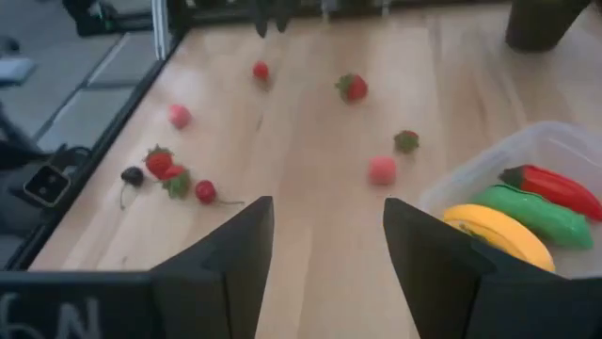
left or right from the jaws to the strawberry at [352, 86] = Right.
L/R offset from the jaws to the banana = 148mm to the right.
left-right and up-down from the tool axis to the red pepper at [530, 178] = 204mm to the right; 50mm down.
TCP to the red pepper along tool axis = 164mm.
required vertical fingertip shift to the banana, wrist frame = 78mm down.
